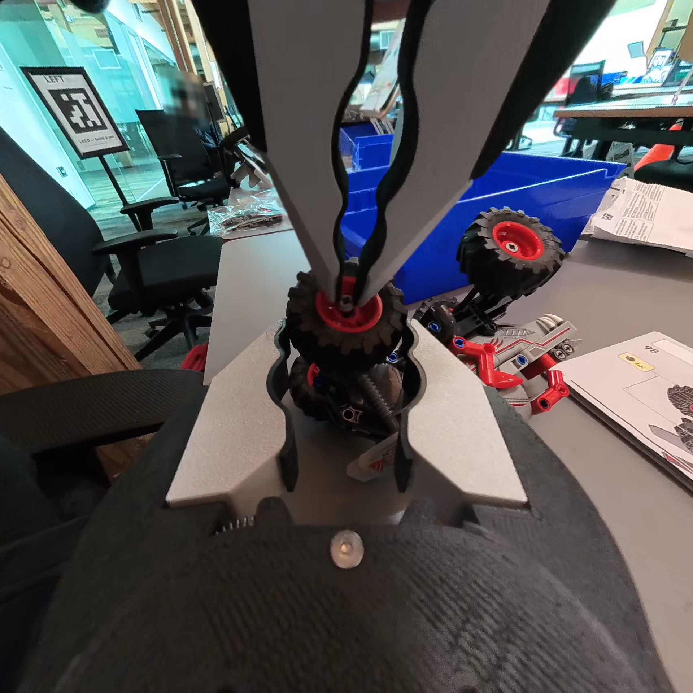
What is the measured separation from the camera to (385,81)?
1.023 m

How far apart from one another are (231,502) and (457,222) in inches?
11.63

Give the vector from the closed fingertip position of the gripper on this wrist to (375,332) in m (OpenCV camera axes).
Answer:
(0.013, 0.008, -0.027)

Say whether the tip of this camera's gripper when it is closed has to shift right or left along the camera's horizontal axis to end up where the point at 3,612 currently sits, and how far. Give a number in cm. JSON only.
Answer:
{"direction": "left", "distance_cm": 16.6}

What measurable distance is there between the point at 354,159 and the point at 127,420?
2.364 feet

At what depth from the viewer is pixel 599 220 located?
1.170ft

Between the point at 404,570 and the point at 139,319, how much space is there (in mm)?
2170

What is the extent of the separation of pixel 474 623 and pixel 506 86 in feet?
0.355

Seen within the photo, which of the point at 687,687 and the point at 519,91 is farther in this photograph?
the point at 687,687

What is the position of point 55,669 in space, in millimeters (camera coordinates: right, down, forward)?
(-41, 45, 41)

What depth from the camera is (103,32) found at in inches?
146.14

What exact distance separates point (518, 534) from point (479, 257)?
14.5cm

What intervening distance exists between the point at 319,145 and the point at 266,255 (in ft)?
1.378

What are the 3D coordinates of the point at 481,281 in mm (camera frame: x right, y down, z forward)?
(79, -38, 170)

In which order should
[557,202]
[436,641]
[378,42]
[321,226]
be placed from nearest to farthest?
[436,641]
[321,226]
[557,202]
[378,42]

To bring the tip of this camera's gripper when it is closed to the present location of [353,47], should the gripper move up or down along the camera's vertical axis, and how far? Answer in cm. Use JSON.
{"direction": "up", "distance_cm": 5.3}

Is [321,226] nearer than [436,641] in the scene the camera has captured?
No

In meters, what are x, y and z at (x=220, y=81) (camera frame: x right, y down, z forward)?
(-1.801, -3.785, 4.151)

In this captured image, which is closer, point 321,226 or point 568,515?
point 568,515

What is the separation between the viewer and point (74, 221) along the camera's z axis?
1.069 metres

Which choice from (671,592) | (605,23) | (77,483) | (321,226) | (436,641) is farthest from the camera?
(605,23)

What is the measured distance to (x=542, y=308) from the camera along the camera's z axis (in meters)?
0.302

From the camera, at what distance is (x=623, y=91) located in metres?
3.297

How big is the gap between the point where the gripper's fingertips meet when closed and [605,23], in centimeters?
655.2

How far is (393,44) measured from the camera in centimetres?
104.5

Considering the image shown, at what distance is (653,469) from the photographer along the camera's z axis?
0.171 m

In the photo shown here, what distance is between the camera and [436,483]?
66 mm
